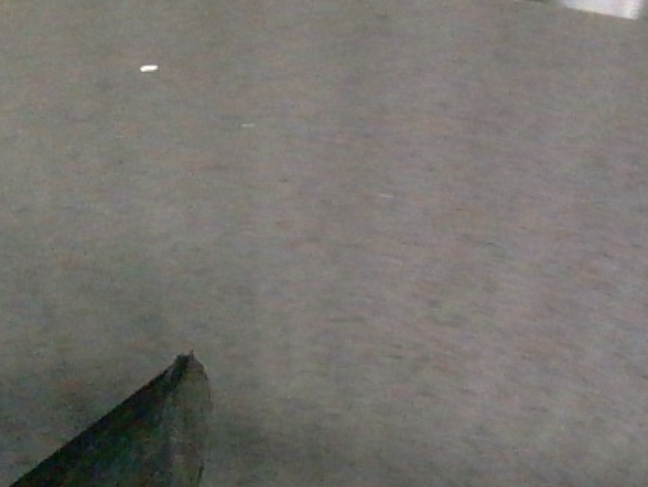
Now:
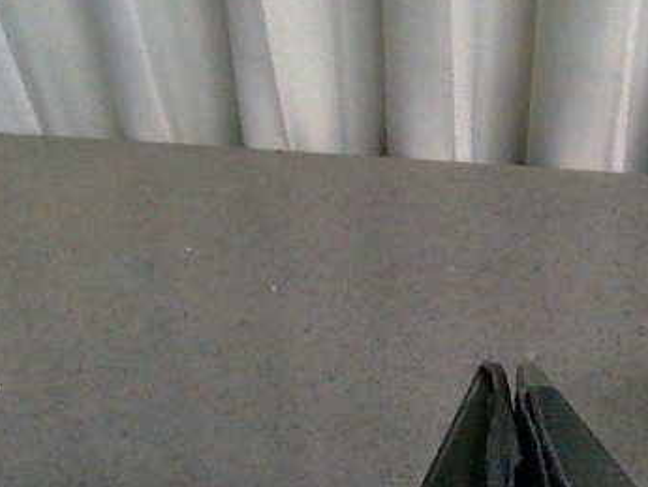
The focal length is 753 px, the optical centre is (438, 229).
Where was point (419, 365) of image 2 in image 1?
[408, 231]
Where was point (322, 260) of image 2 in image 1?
[300, 95]
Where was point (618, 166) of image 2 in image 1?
[629, 11]
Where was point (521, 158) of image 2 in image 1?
out of view
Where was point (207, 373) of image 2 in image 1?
[174, 223]
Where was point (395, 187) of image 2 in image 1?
[382, 11]
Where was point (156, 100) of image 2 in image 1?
out of view
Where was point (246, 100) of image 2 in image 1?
out of view
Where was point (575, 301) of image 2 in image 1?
[576, 169]
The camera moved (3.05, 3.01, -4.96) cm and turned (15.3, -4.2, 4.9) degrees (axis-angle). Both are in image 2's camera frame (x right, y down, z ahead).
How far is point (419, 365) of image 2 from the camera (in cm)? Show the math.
Match in image 1: (408, 231)
Lens distortion: small
Without the rotation = (408, 231) rotated by (-15.3, 4.2, -4.9) degrees = (473, 437)
Parallax in y = 437 - 365 = 72 px
Pixels from centre = 437 - 229 = 208 px
Depth = (focal length * move down - pixels from centre * move ahead) / parallax = (753 * 3.01 - 208 * (-4.96)) / 72 = (2266.53 - (-1031.68)) / 72 = 3298.21 / 72 = 45.8 cm
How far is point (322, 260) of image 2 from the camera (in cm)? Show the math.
Match in image 1: (300, 95)
Lens distortion: small
Without the rotation = (300, 95) rotated by (-15.3, 4.2, -4.9) degrees = (356, 308)
Parallax in y = 308 - 260 = 48 px
Pixels from centre = 308 - 229 = 79 px
Depth = (focal length * move down - pixels from centre * move ahead) / parallax = (753 * 3.01 - 79 * (-4.96)) / 48 = (2266.53 - (-391.84)) / 48 = 2658.37 / 48 = 55.4 cm
